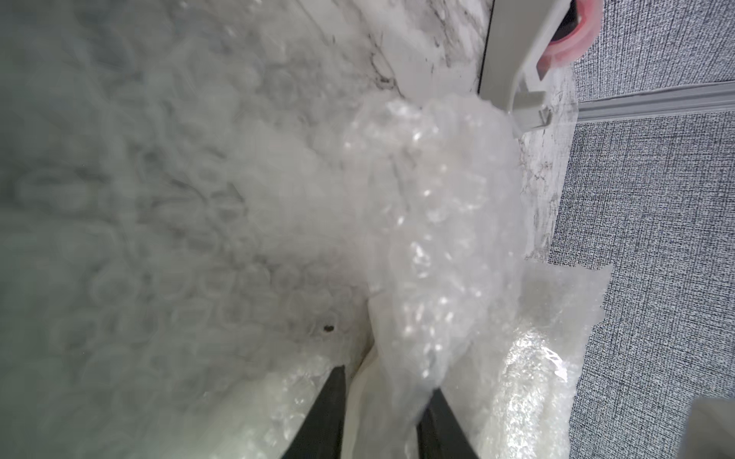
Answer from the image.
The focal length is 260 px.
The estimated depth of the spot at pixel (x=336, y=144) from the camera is 0.104 meters.
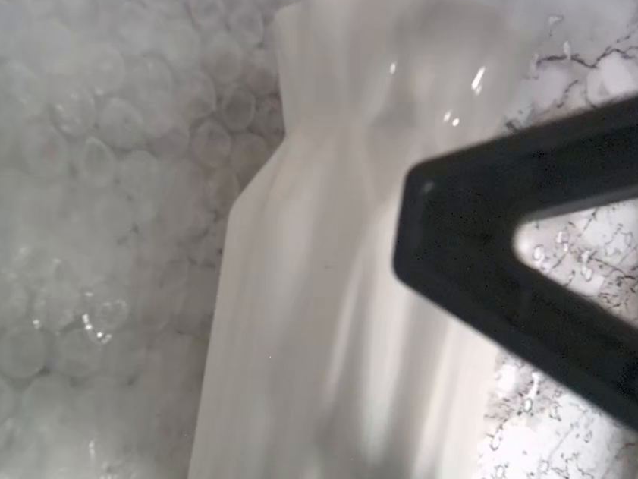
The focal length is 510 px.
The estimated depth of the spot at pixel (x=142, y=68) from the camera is 0.110 meters.
